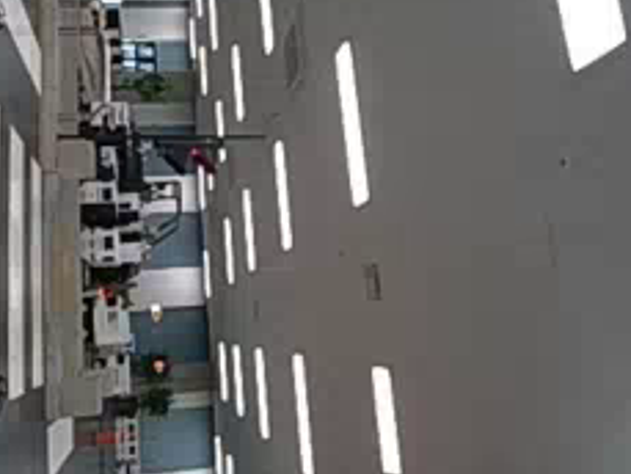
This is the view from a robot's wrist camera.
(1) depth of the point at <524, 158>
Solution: 2.68 meters
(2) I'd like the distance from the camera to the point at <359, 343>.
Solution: 4.78 meters
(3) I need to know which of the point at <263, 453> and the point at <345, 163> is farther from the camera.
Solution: the point at <263, 453>
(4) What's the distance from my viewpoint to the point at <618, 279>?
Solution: 2.24 meters
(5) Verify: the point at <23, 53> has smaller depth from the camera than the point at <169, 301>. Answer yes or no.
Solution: yes
